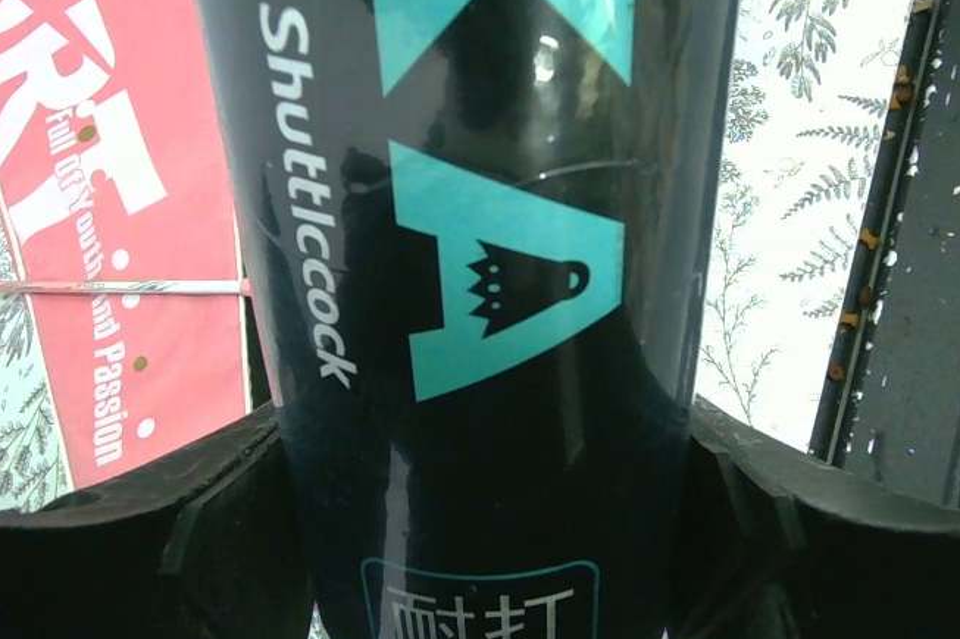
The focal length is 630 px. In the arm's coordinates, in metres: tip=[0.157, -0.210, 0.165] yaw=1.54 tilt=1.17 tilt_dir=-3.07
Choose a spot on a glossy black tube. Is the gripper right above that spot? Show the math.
Glossy black tube: pixel (471, 91)
Going straight down, the gripper lands at: (498, 384)
Offset right in the picture ≈ 0.021 m (as if seen from straight overhead; perspective puts the point's pixel left of the landing spot)
Offset up in the picture ≈ 0.011 m
Picture right, in the arm's axes = (cos(yaw), sin(yaw)) = (cos(1.54), sin(1.54)) = (0.031, 1.000)
Picture up, in the arm's axes = (-sin(yaw), cos(yaw)) = (-1.000, 0.031)
Move = offset right × picture right + offset up × picture up = 0.021 × (0.031, 1.000) + 0.011 × (-1.000, 0.031) = (-0.010, 0.021) m
Target = tip + move = (0.157, -0.210) + (-0.010, 0.021) = (0.147, -0.189) m
Length of the move = √((-0.010)² + 0.021²) = 0.023 m
Lined up (within 0.02 m)? 0.023 ≥ 0.02, so no
